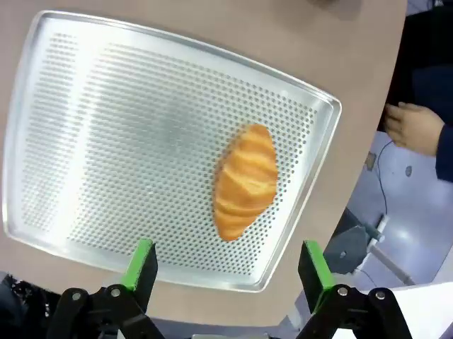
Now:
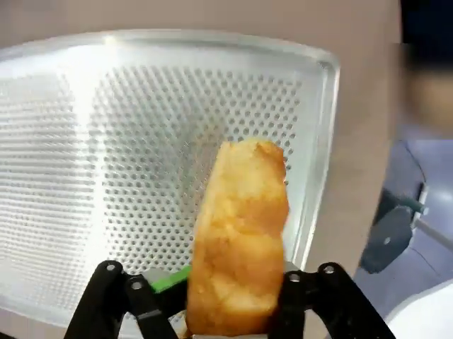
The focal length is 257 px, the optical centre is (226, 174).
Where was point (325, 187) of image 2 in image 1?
[315, 183]
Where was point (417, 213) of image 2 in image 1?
[373, 239]
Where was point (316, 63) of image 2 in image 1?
[328, 103]
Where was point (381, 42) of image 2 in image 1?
[372, 96]
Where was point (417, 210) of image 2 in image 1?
[374, 237]
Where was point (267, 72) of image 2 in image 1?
[298, 102]
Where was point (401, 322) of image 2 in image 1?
hidden
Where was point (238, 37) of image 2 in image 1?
[287, 75]
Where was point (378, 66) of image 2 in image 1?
[366, 112]
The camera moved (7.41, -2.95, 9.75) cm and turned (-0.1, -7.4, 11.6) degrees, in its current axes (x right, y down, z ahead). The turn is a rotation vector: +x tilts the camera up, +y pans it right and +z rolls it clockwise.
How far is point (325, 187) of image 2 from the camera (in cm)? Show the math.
Match in image 1: (315, 183)
Lens distortion: too large to triangulate
Depth ≈ 22.7 cm
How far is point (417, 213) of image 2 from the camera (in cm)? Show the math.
Match in image 1: (373, 239)
Lens distortion: too large to triangulate
Depth ≈ 134.1 cm
